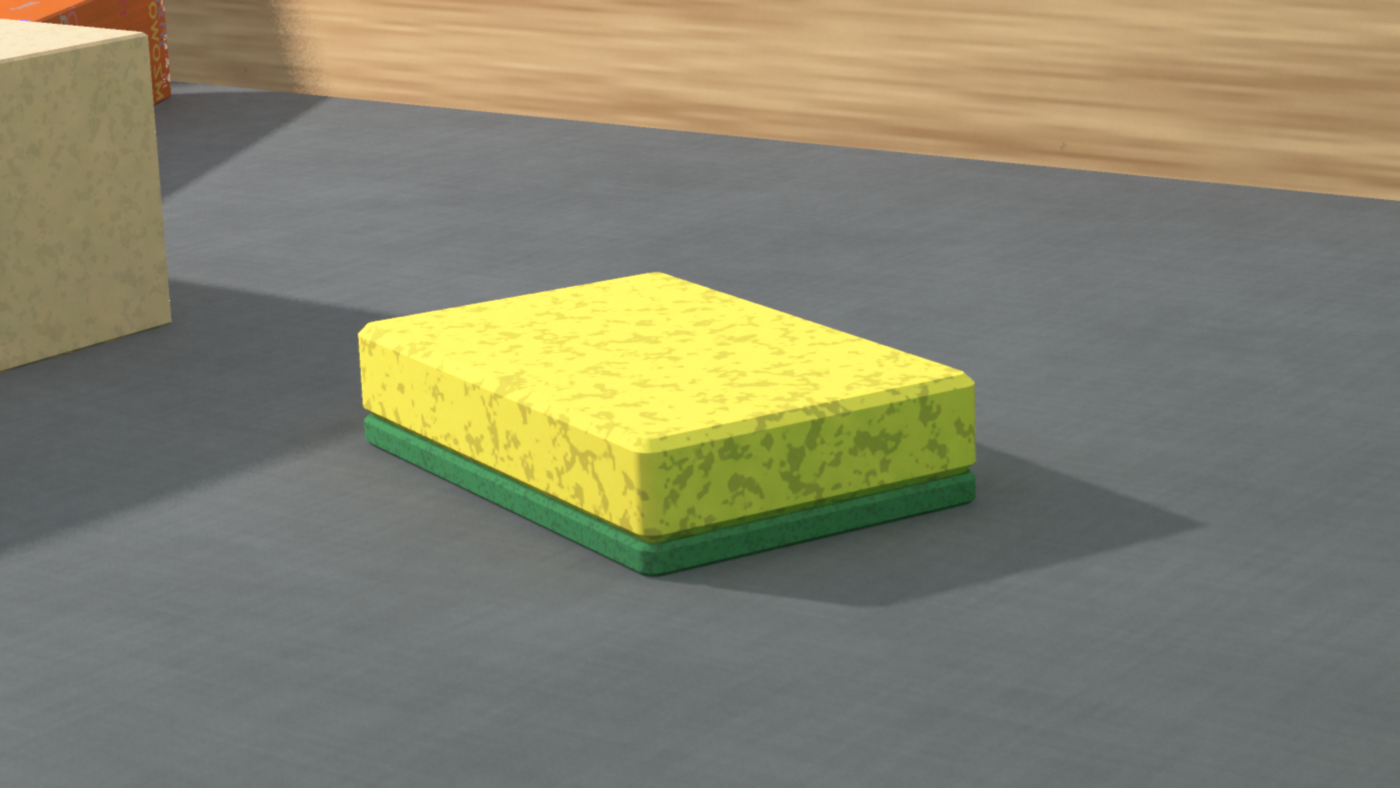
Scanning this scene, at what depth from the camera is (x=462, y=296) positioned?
2.519ft

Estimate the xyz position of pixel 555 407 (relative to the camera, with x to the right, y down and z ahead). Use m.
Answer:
(-0.026, 0.002, 0.574)

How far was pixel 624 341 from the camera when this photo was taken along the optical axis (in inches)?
24.28

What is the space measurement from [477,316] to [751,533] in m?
0.104

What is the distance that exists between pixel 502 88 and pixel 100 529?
471 millimetres

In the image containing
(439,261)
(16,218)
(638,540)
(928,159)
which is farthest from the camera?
(928,159)

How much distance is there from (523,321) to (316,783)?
7.23 inches

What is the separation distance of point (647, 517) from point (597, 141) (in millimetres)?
420

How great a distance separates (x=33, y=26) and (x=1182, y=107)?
0.331 metres

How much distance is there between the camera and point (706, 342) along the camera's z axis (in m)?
0.614

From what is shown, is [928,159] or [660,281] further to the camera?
[928,159]

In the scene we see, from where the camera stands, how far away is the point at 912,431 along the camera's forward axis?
1.896ft

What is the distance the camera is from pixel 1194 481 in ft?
1.964

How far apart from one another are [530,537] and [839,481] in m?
0.058

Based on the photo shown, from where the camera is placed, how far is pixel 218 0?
1.114 m

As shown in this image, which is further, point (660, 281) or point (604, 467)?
point (660, 281)

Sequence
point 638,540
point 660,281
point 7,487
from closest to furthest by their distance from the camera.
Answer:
point 638,540 < point 7,487 < point 660,281

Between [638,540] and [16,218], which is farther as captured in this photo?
[16,218]

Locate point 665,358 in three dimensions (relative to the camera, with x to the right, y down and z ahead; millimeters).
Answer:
(-7, -7, 603)

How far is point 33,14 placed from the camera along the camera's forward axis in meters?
0.962

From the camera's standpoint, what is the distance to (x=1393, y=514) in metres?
0.575

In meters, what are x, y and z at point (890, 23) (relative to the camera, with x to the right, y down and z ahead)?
(0.057, -0.112, 0.949)

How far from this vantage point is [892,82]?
954 mm
